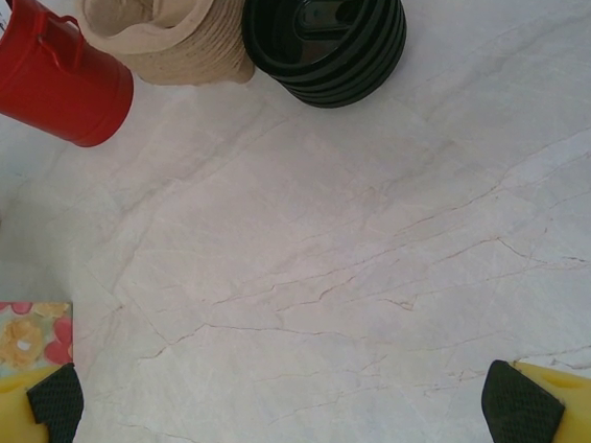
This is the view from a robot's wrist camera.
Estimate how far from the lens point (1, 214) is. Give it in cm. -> 40.6 cm.
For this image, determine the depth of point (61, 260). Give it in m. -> 0.364 m.
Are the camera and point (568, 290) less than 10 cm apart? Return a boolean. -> False
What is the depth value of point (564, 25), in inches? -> 9.8 in.
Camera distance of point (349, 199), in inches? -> 10.9 in.
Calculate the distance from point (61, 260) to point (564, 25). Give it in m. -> 0.418 m.
